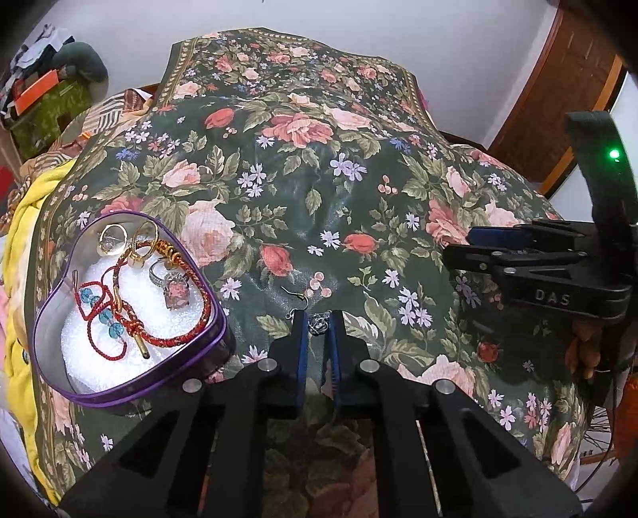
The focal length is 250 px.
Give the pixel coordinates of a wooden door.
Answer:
(558,92)

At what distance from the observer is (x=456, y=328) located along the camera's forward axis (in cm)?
14.1

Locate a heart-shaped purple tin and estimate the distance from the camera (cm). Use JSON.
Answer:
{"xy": [207, 318], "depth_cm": 8.4}

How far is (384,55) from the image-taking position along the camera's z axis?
110.1 cm

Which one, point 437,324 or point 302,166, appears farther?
point 302,166

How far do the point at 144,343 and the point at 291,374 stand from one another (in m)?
0.059

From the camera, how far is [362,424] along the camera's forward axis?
0.095 meters

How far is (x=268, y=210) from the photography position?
0.534 feet

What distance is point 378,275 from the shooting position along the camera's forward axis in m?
0.151

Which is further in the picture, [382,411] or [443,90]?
[443,90]

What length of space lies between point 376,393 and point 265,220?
124 millimetres

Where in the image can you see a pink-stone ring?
(176, 293)

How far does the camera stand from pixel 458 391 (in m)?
0.061

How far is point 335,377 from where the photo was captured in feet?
0.253

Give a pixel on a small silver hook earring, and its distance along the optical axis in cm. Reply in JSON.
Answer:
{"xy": [319, 323], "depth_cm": 12.5}

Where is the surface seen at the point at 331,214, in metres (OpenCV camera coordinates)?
(0.008, -0.031, 0.173)

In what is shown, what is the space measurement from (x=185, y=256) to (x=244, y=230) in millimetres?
51

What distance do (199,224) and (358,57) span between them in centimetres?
80.5

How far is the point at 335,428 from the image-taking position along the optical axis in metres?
0.093

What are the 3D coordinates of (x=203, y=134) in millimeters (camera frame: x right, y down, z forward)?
(-107, -112, 185)

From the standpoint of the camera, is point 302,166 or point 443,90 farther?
point 443,90
